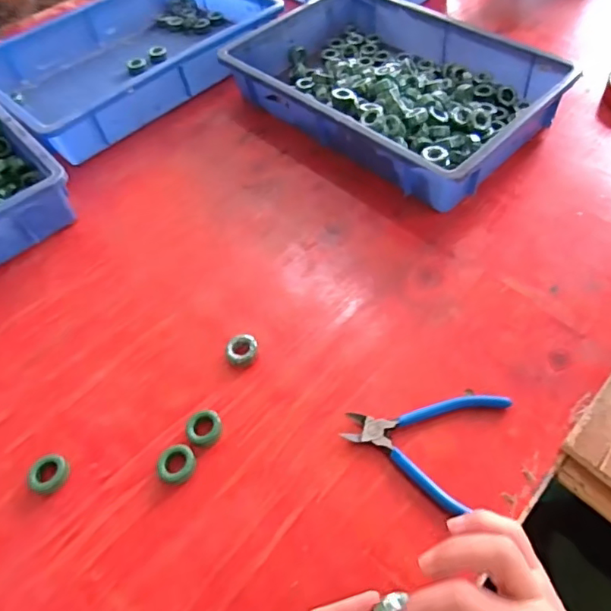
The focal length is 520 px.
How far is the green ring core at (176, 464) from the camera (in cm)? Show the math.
Edge pixels: (180, 443), (180, 485)
Real size ≈ 3.6 cm
Size in the image = 485 - 443 = 42 px
Distance from the camera = focal length · real size / size in the image = 520 · 3.6 / 42 = 44.6 cm
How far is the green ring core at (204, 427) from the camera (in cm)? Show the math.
Edge pixels: (204, 410), (204, 448)
Real size ≈ 3.4 cm
Size in the image = 448 - 410 = 38 px
Distance from the camera = focal length · real size / size in the image = 520 · 3.4 / 38 = 46.5 cm
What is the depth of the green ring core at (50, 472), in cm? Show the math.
Edge pixels: (27, 474), (69, 474)
Real size ≈ 3.7 cm
Size in the image = 69 - 27 = 42 px
Distance from the camera = focal length · real size / size in the image = 520 · 3.7 / 42 = 45.8 cm
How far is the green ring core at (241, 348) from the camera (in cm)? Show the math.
Edge pixels: (242, 334), (242, 367)
Real size ≈ 3.4 cm
Size in the image = 367 - 334 = 33 px
Distance from the camera = focal length · real size / size in the image = 520 · 3.4 / 33 = 53.6 cm
